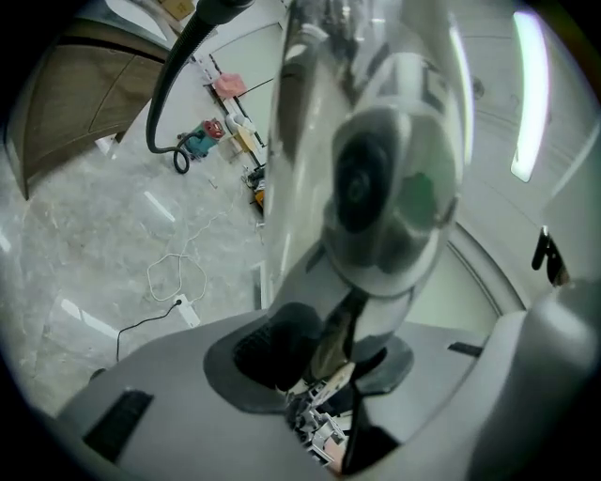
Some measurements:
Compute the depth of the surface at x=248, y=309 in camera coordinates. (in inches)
Depth: 50.3 in.

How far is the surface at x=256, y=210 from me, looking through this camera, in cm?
Close to 267.0 cm.

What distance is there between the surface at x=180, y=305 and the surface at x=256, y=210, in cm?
224.4 cm

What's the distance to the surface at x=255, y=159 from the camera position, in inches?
Somewhere near 164.3 in.

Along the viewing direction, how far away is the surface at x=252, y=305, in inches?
About 53.6 in from the camera.

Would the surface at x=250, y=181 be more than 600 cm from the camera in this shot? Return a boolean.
false

